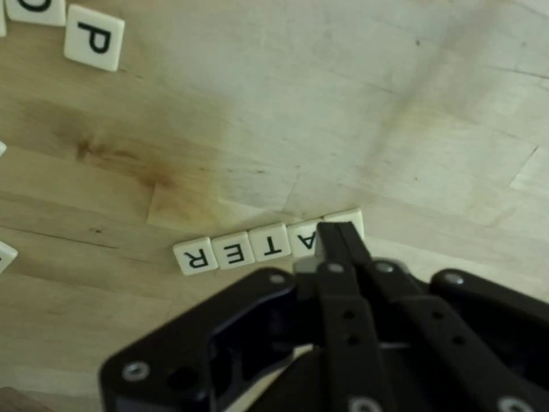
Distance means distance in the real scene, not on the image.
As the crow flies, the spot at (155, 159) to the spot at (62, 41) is 5.6 centimeters.
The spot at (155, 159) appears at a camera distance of 18.1 centimeters.
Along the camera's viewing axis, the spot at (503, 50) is 17.6 centimeters out.
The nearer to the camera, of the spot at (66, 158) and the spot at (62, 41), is the spot at (62, 41).
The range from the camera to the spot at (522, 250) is 24.0 centimeters.
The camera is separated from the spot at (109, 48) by 15.1 centimeters.
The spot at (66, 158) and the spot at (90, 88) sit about 3.4 centimeters from each other.
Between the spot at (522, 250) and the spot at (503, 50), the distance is 11.8 centimeters.
